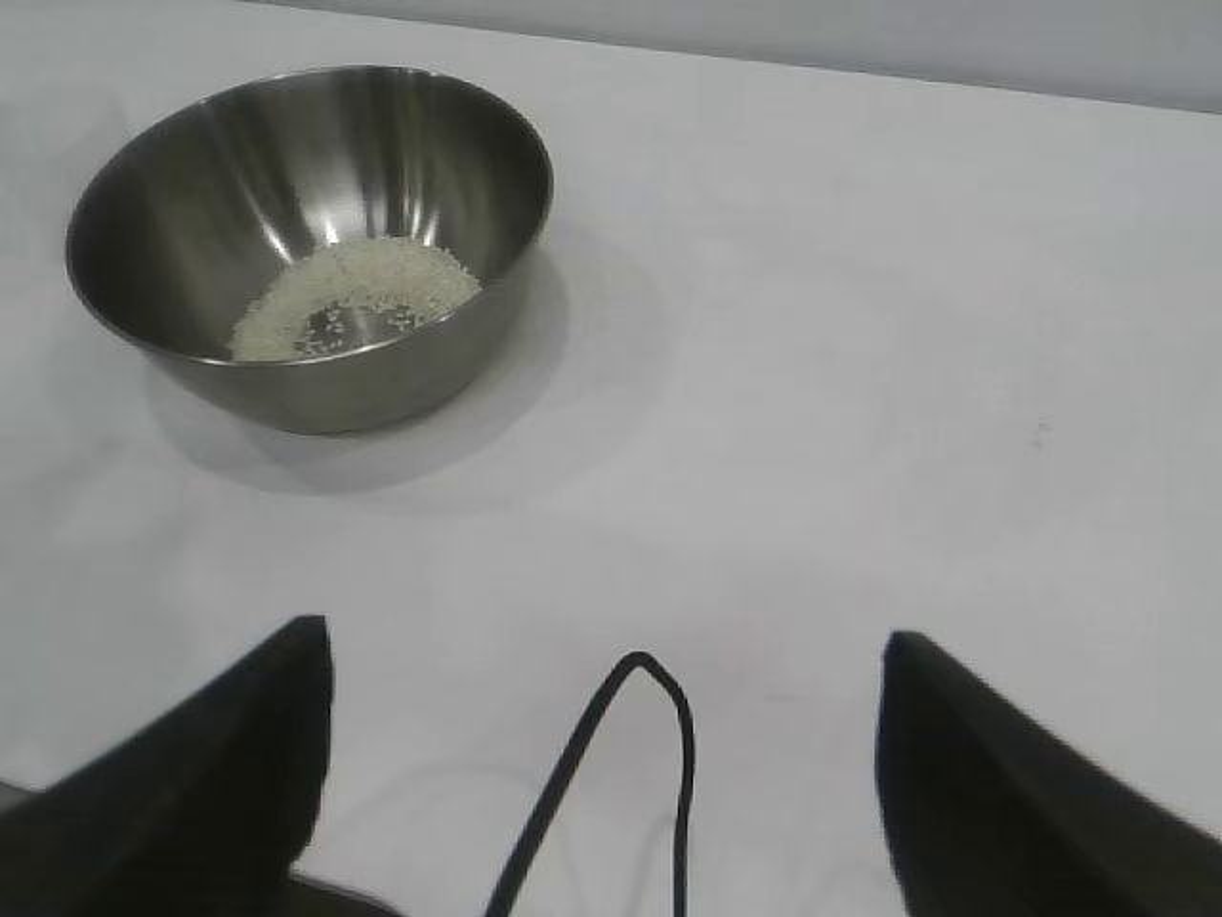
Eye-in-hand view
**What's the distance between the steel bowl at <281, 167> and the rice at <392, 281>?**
approx. 81 mm

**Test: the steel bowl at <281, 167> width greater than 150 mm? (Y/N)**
Y

